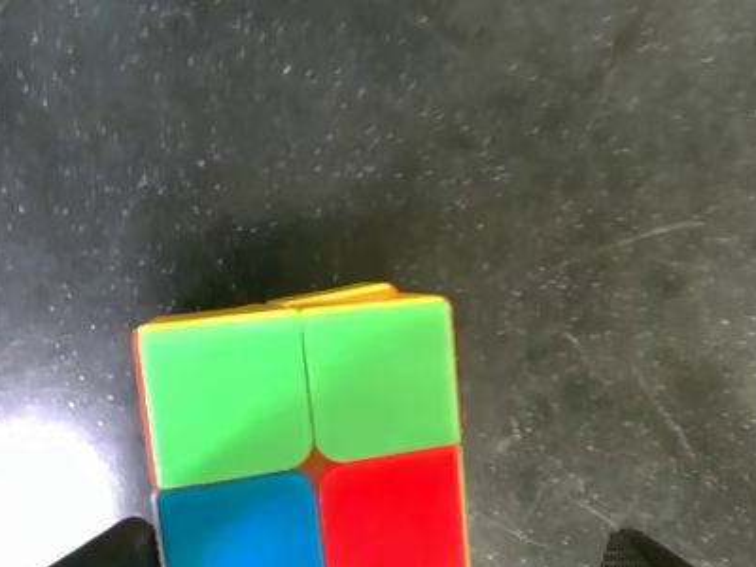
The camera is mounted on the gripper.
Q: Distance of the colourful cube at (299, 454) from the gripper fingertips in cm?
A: around 1.9 centimetres
